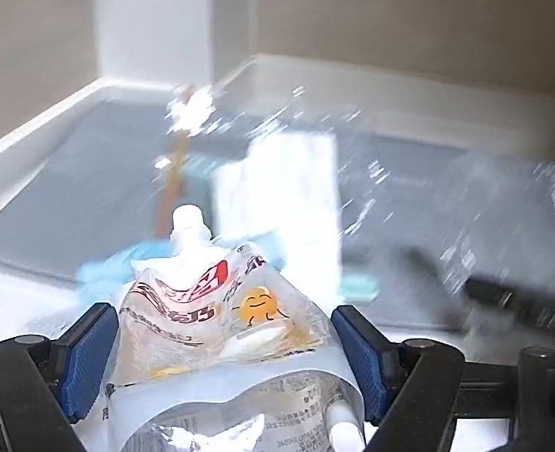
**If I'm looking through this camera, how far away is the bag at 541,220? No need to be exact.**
45 centimeters

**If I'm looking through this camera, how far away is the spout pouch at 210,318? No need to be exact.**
15 centimeters

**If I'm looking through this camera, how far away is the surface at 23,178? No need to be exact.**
49 centimeters

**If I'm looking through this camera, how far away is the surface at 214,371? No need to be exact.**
13 centimeters

